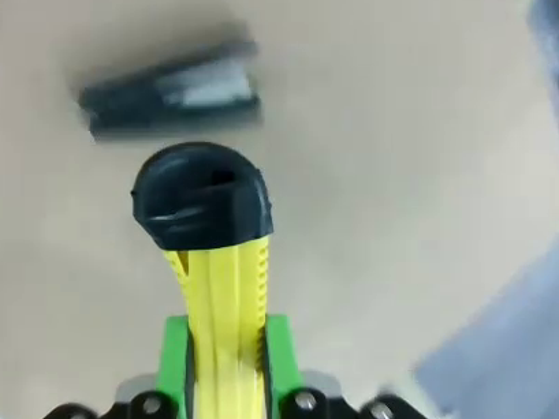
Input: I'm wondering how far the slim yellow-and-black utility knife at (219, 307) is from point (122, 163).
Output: 23.2cm.
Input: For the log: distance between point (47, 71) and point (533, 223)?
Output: 48.1cm.
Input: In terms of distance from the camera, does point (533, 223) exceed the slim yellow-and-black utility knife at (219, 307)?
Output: Yes.
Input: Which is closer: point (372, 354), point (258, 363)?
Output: Point (258, 363).
